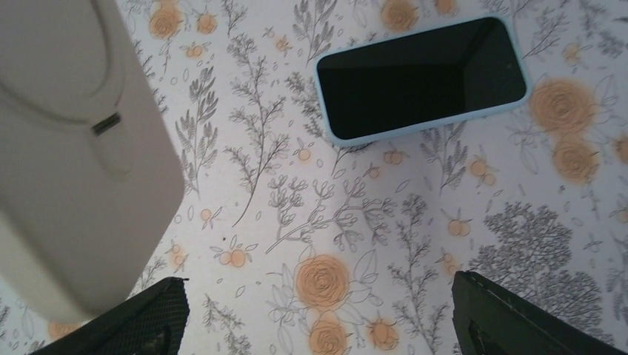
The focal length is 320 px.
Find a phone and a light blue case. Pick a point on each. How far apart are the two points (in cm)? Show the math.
Phone: at (411, 83), depth: about 23.6 cm
Light blue case: at (461, 117), depth: about 23.1 cm
Offset in the image plane: about 4.4 cm
Depth offset = 23.6 - 23.1 = 0.5 cm
Distance = sqrt(offset in the image plane^2 + depth offset^2) = sqrt(4.4^2 + 0.5^2) = 4.4 cm
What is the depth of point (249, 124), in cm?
25.5
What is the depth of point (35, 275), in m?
0.067
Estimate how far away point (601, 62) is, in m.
0.238
